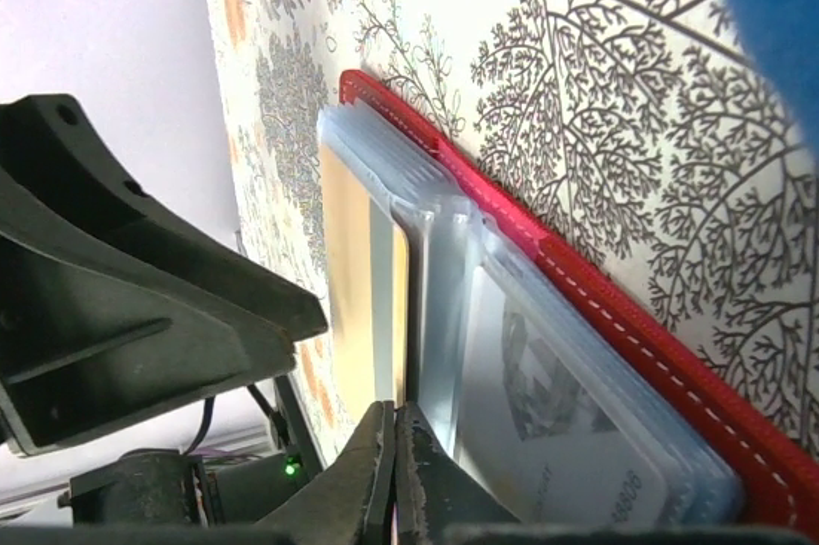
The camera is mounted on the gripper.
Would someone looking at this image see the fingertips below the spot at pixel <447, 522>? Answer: No.
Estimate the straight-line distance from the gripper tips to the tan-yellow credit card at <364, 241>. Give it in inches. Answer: 1.6 inches.
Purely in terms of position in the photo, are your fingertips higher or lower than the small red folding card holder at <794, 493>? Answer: Higher.
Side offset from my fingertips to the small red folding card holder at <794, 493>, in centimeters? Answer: 4.3 centimeters right.
